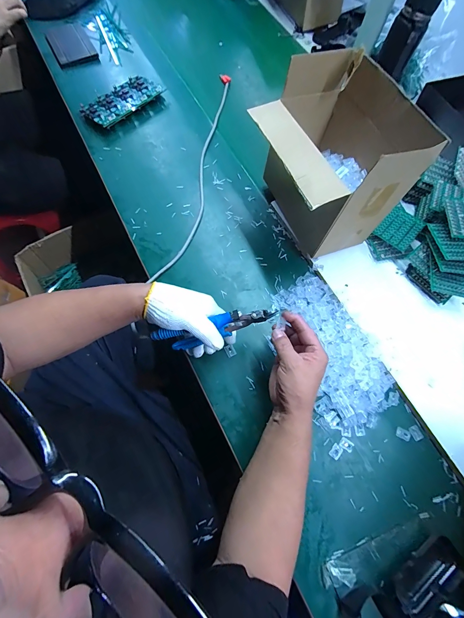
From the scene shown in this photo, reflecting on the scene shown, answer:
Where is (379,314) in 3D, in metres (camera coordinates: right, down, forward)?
(0.278, 0.010, 0.552)

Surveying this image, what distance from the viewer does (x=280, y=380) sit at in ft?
1.338

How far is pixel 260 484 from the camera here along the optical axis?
1.287 feet

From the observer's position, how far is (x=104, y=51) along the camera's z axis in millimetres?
813

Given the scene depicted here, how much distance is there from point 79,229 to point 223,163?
0.603 metres

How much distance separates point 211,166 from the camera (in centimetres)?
66.9

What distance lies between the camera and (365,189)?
1.408 feet

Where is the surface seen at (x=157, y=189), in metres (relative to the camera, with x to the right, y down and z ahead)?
(-0.162, -0.259, 0.638)

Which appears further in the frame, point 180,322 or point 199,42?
point 199,42

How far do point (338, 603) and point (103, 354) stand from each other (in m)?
0.547

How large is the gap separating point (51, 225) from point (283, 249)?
81.9cm

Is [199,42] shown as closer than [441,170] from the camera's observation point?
No

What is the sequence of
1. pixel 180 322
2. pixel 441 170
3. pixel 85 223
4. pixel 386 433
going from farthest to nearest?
pixel 85 223 > pixel 441 170 > pixel 386 433 > pixel 180 322

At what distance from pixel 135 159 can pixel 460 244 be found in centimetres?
68.4

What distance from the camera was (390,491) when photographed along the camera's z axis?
0.453 metres

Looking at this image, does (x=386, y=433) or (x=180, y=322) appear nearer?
(x=180, y=322)

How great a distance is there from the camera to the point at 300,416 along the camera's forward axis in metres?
0.399

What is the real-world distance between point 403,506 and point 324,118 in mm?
683

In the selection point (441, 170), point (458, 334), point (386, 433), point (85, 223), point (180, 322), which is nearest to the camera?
point (180, 322)

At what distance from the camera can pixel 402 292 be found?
57.1 cm

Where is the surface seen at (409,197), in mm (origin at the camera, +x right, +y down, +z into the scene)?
(392, -246, 648)

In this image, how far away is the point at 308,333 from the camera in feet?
1.418

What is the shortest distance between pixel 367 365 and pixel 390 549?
0.869ft
